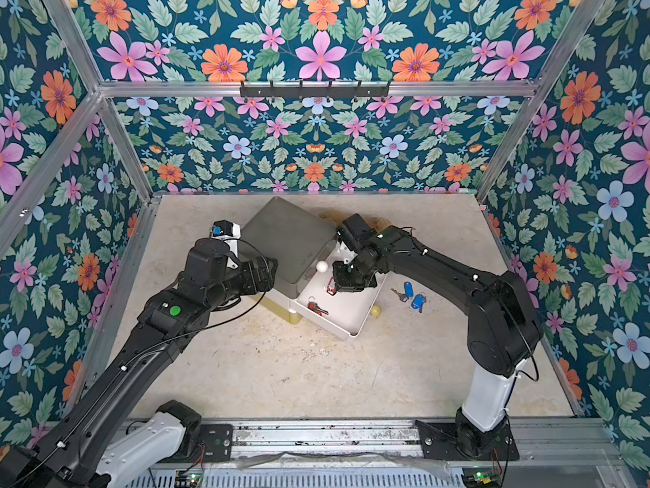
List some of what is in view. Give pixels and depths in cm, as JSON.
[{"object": "black hook rail", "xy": [300, 90], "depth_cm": 94.2}, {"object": "aluminium front rail", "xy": [281, 455], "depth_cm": 73.8}]
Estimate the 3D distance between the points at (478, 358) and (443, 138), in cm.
76.9
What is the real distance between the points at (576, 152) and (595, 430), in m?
0.649
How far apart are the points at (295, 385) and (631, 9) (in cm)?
107.7
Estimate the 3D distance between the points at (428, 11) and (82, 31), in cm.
83.1
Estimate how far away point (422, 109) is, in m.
1.021
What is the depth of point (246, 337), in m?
0.909
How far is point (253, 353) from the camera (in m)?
0.881
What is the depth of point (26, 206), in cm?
68.3
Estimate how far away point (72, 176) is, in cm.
88.3
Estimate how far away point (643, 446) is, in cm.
69.8
